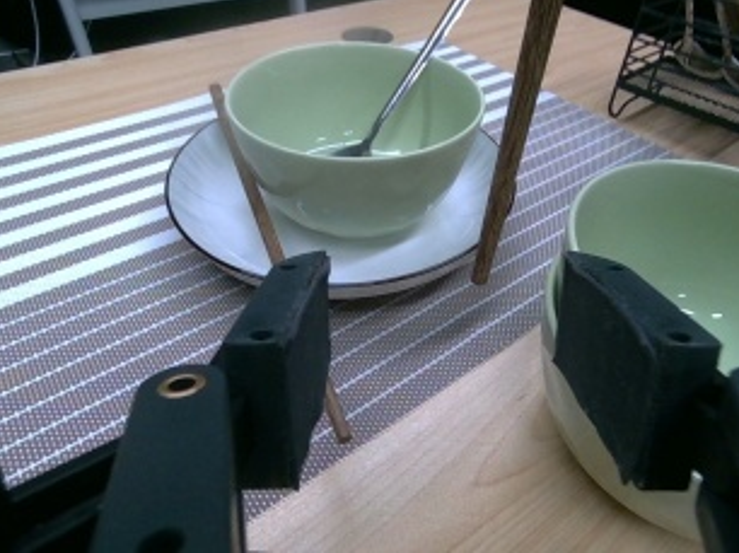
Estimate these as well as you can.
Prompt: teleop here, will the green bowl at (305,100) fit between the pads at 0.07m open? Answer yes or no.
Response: No.

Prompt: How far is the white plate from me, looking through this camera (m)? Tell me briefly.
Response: From where the picture was taken, the white plate is about 0.261m away.

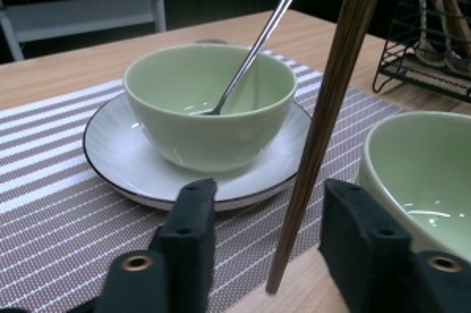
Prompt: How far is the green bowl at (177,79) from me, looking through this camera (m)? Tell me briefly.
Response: From where the picture was taken, the green bowl at (177,79) is about 0.284m away.

